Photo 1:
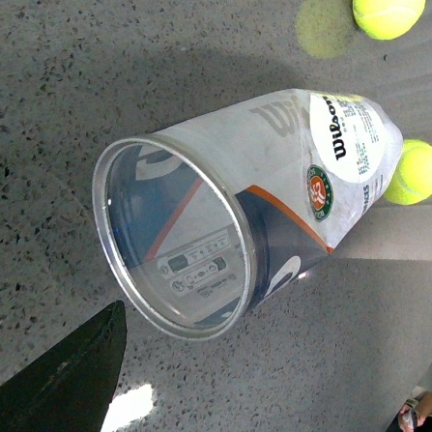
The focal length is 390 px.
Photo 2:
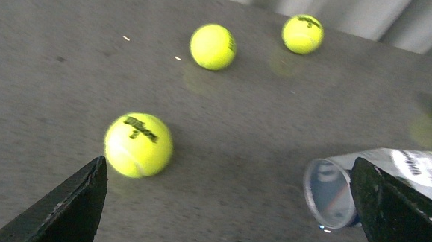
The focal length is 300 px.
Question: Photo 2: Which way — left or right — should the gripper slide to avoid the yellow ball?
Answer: right

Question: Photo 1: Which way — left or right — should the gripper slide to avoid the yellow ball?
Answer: left

